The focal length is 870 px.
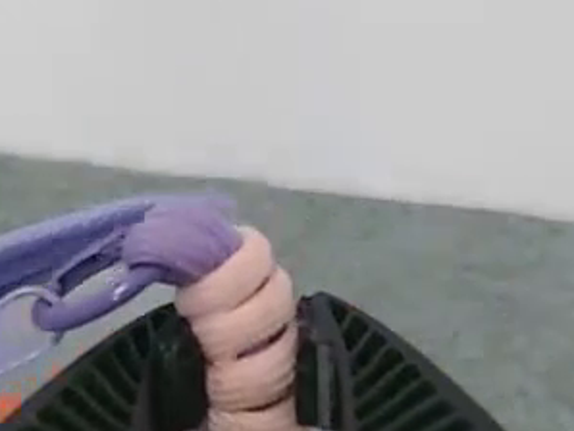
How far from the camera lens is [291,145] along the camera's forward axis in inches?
21.83

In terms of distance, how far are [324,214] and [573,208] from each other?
0.652 feet

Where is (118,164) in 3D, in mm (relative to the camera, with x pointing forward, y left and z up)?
(537, 104, 32)

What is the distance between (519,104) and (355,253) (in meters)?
0.16

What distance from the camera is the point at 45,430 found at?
0.10 m

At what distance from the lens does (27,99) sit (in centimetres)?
50.8

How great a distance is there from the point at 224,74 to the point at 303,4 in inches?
2.50

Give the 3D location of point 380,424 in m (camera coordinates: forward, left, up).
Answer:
(0.101, -0.011, -0.024)

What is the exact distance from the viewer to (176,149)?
0.54 metres

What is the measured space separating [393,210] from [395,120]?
0.06m

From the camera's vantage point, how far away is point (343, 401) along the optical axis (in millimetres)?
107

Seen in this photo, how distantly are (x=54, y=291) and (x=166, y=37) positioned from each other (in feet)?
1.24

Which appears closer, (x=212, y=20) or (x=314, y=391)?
(x=314, y=391)

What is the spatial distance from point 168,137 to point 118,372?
0.43 meters

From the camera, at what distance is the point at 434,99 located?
55.0cm

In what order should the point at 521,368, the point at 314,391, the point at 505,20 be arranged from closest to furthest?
the point at 314,391
the point at 521,368
the point at 505,20

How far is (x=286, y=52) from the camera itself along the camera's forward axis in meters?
0.52

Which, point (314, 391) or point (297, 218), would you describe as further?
point (297, 218)

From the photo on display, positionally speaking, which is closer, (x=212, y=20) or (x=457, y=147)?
(x=212, y=20)

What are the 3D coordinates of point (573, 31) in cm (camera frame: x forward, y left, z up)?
(53.5, -18.0, 11.6)

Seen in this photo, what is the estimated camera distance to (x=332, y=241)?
20.13 inches

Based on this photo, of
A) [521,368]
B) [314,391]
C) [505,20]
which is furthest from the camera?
[505,20]

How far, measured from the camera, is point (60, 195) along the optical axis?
494mm
